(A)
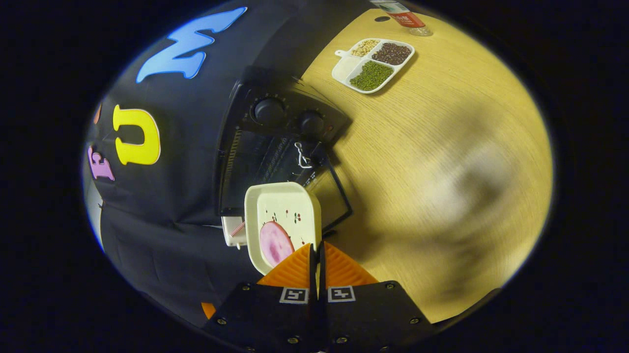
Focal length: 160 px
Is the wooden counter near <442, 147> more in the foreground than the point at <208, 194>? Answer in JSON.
{"answer": true}
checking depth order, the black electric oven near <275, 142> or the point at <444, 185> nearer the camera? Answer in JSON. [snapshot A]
{"answer": "point at <444, 185>"}
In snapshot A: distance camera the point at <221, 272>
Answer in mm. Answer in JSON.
{"answer_mm": 767}
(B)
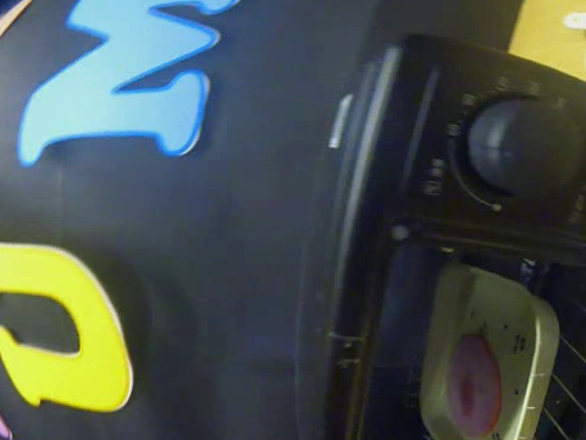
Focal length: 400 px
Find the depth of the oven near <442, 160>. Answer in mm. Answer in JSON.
{"answer_mm": 120}
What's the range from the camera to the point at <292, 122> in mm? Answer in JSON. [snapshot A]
{"answer_mm": 221}
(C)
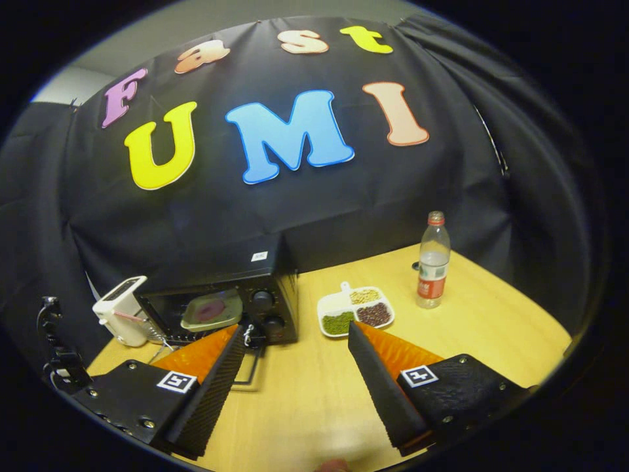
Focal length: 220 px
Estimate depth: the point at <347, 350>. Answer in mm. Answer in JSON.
{"answer_mm": 323}
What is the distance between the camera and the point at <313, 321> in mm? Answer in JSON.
{"answer_mm": 432}
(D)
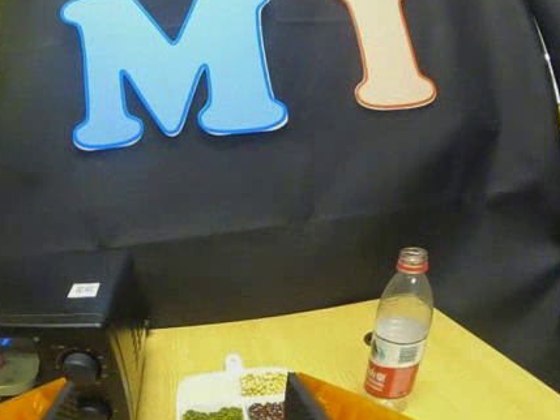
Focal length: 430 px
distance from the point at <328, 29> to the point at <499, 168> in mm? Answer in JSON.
{"answer_mm": 415}
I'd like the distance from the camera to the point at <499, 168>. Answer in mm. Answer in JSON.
{"answer_mm": 706}
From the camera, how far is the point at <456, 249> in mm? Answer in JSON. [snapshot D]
{"answer_mm": 729}
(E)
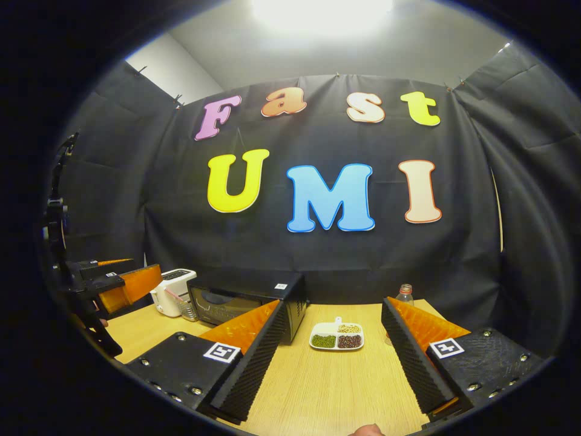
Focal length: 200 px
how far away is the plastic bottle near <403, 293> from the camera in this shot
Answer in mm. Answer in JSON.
{"answer_mm": 341}
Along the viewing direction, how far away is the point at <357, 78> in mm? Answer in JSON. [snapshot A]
{"answer_mm": 234}
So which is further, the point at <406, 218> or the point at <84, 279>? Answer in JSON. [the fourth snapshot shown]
{"answer": "point at <406, 218>"}
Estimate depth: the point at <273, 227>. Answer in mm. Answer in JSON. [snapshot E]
{"answer_mm": 728}
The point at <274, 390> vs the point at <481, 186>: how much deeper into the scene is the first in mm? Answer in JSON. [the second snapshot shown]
{"answer_mm": 345}
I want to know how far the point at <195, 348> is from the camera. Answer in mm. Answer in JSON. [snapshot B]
{"answer_mm": 448}
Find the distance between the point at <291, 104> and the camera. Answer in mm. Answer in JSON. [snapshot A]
{"answer_mm": 192}
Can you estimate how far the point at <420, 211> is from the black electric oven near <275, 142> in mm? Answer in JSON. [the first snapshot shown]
{"answer_mm": 364}
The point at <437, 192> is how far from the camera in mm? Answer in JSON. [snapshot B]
{"answer_mm": 123}
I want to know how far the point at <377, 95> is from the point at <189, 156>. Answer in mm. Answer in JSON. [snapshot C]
{"answer_mm": 597}
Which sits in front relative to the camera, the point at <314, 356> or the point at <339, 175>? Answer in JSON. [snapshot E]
{"answer": "point at <314, 356>"}
